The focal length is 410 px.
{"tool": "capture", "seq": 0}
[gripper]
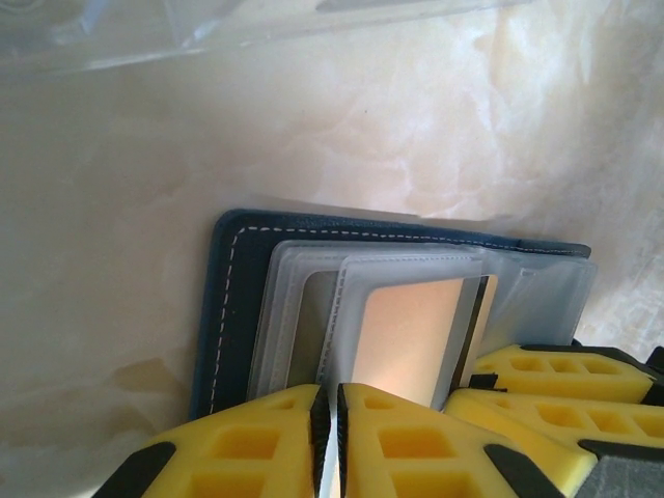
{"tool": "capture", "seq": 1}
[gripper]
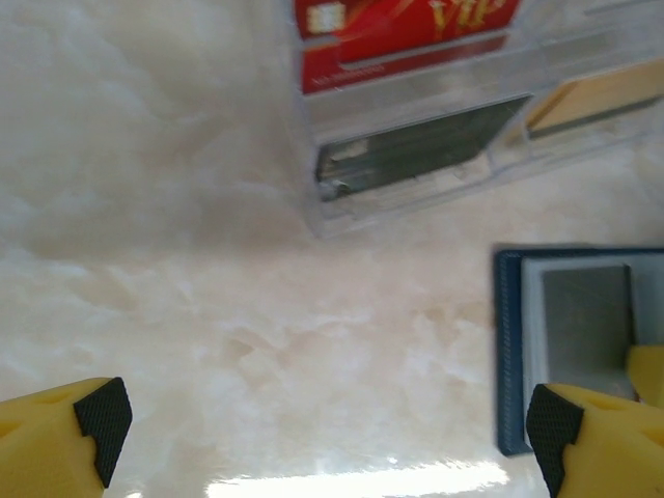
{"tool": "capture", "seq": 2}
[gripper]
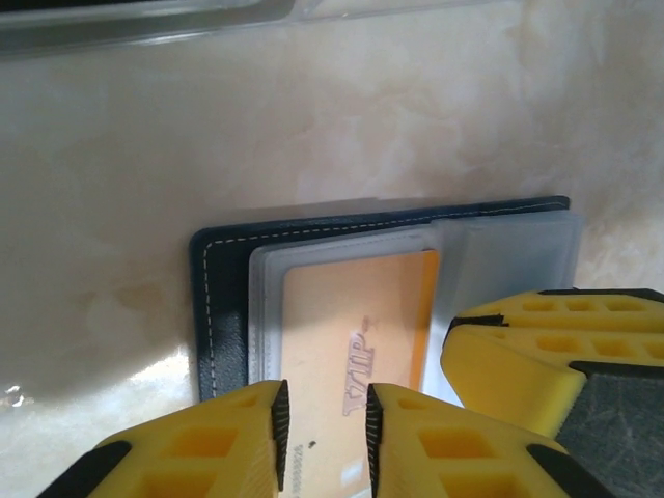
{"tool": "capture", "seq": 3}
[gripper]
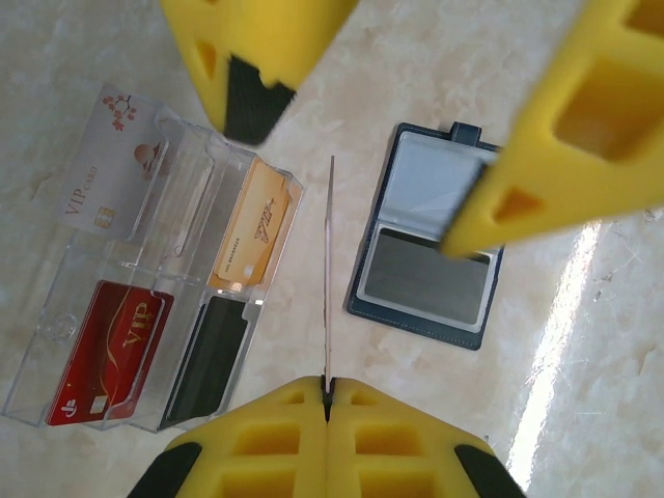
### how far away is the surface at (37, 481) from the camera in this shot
31.6 cm

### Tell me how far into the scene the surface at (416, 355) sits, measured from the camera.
30.9 cm

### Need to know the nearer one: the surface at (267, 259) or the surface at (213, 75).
the surface at (213, 75)

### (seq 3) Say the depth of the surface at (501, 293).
31.1 cm

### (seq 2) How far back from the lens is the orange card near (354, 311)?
11.8 cm

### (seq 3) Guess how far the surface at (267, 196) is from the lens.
29.5 cm

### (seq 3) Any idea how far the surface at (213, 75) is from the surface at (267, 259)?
24.2 cm

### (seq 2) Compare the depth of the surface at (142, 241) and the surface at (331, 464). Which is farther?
the surface at (331, 464)

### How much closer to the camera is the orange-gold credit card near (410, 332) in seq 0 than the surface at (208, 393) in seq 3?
18.6 cm

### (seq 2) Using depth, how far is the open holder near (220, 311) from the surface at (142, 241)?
2.5 cm

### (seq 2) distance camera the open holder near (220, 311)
10.3 cm

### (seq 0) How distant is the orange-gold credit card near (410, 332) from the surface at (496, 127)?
6.3 cm

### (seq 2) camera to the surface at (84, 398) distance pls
9.5 cm

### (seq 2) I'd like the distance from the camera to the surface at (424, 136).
12.7 cm

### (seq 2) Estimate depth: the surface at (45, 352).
8.8 cm

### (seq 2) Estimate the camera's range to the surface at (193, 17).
8.5 cm

